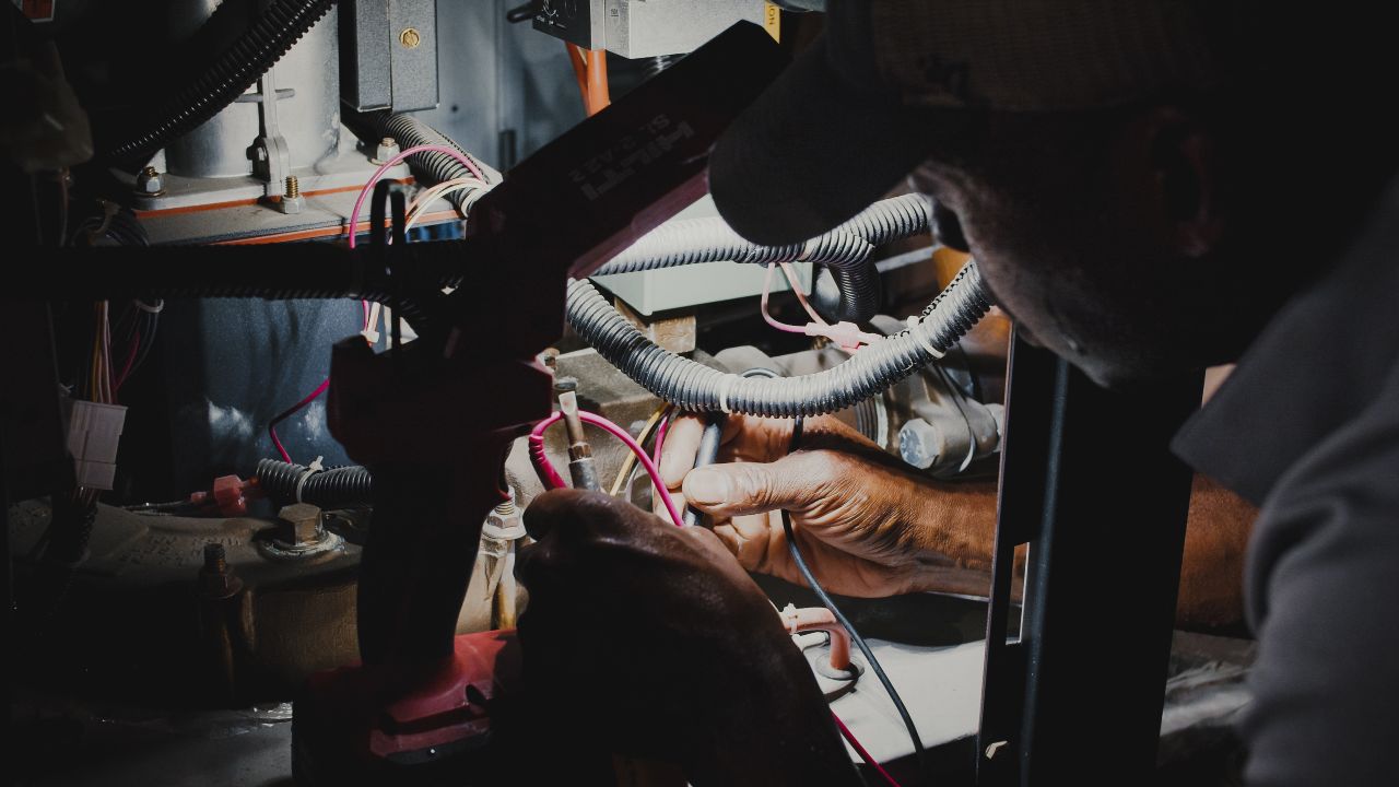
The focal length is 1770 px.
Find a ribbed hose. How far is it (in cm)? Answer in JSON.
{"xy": [778, 391], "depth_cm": 102.4}
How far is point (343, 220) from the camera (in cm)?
104.2
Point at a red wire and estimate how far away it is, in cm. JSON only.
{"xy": [291, 413], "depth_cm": 107.6}
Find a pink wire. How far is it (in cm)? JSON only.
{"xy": [615, 433], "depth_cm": 98.6}
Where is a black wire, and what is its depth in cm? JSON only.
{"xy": [847, 621], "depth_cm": 107.8}
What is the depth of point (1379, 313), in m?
0.596
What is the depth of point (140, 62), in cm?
102.2
